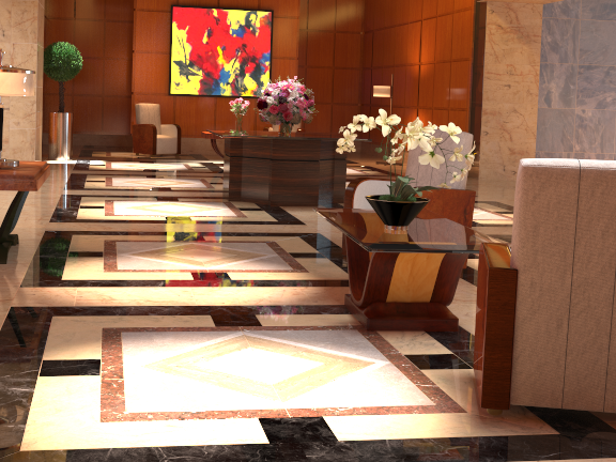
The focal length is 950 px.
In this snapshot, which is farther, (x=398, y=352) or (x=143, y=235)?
(x=143, y=235)

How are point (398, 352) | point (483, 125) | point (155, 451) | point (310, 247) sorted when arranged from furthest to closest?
point (483, 125), point (310, 247), point (398, 352), point (155, 451)

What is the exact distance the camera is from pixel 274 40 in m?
18.4

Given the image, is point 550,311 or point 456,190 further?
point 456,190

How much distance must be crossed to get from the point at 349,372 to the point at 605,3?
12404 millimetres

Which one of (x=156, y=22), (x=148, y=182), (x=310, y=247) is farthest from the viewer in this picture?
(x=156, y=22)

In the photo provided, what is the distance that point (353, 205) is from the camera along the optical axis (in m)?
6.67

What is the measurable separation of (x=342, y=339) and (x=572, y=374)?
137cm

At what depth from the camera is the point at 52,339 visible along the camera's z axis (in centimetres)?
438

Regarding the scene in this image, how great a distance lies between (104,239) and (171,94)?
36.3 feet

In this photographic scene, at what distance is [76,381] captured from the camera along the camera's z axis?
3776 millimetres

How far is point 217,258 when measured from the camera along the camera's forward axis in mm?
6725

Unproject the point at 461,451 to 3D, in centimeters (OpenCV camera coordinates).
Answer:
(50, 72, 321)

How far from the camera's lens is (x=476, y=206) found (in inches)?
424

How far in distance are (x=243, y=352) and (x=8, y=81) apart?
287cm

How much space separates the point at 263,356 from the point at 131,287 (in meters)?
1.63

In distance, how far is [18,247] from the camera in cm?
683

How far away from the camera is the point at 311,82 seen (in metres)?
20.9

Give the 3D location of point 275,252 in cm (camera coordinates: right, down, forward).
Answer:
(-24, 16, 705)

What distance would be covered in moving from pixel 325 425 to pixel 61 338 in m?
1.57

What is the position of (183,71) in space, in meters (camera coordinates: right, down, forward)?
(-2.40, -3.08, 18.03)

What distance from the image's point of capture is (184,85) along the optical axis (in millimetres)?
18080

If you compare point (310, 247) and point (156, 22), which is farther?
point (156, 22)
